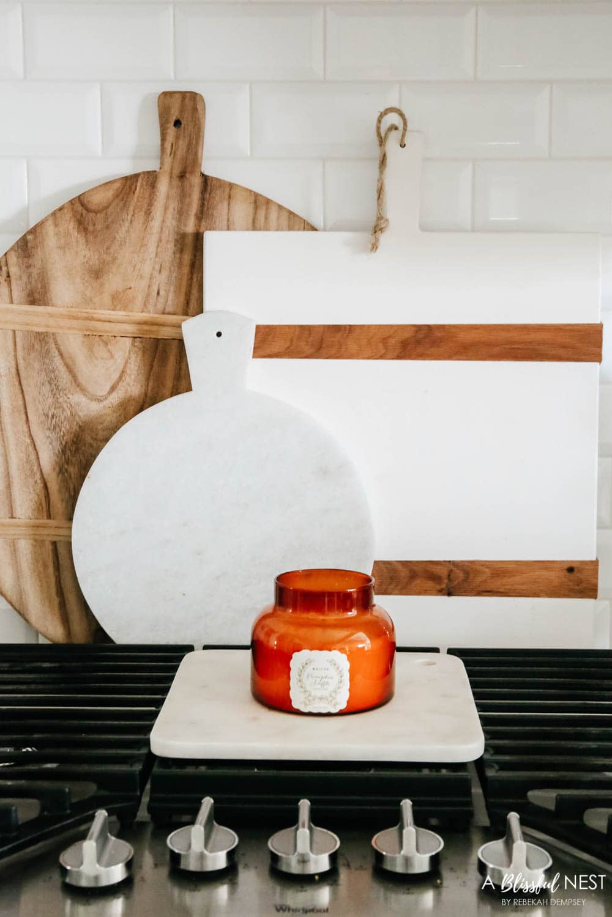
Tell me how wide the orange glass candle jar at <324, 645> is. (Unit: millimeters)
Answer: 109 mm
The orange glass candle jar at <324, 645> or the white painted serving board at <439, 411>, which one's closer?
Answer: The orange glass candle jar is nearer the lens.
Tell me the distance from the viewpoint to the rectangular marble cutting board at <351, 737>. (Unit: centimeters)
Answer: Approximately 92.0 cm.
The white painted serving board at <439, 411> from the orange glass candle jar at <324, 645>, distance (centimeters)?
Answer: I'd say 33.3 cm.
